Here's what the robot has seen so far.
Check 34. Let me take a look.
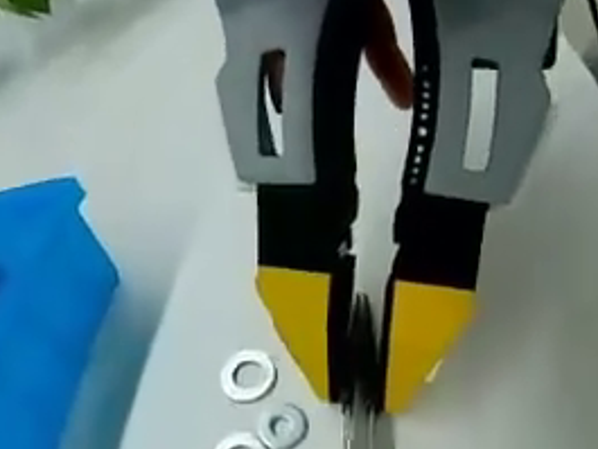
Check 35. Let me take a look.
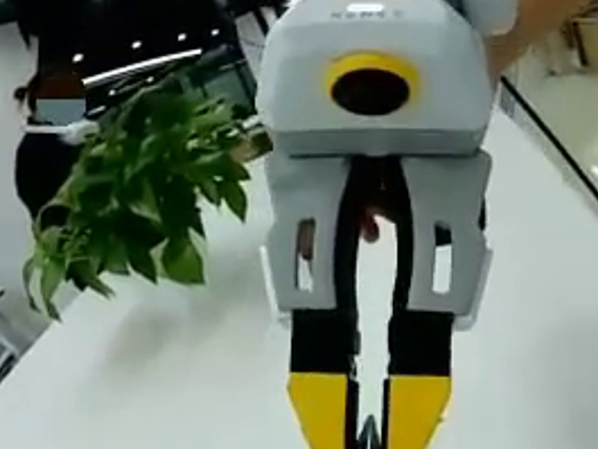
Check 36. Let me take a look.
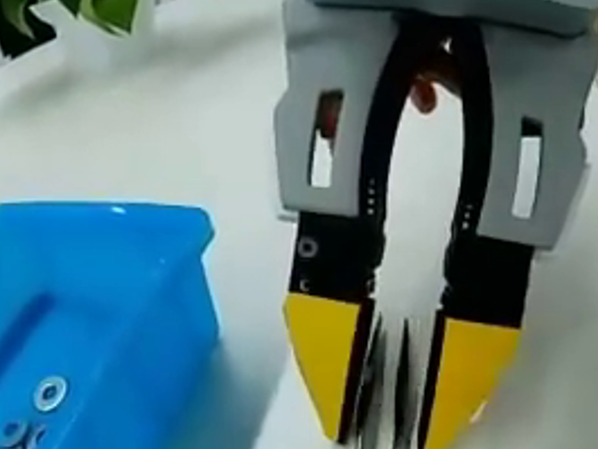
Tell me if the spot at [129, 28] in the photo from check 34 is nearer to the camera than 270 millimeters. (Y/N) N
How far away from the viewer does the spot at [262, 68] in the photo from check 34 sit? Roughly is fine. 117 millimeters
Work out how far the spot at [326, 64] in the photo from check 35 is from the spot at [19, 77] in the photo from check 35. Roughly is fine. 3929 millimeters
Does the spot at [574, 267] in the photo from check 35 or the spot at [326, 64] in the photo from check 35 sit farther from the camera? The spot at [574, 267] in the photo from check 35
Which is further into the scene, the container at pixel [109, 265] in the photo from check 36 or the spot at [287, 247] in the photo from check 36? The spot at [287, 247] in the photo from check 36
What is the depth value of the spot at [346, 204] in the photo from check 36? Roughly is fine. 124 millimeters
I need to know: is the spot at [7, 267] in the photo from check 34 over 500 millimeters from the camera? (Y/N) N
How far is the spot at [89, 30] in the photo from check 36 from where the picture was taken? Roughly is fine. 549 millimeters
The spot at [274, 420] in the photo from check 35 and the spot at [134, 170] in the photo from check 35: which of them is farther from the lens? The spot at [134, 170] in the photo from check 35
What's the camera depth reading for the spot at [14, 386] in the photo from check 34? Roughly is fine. 135 millimeters
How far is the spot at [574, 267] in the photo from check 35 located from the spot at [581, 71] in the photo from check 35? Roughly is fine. 5446 millimeters
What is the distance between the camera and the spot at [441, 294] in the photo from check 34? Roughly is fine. 113 millimeters
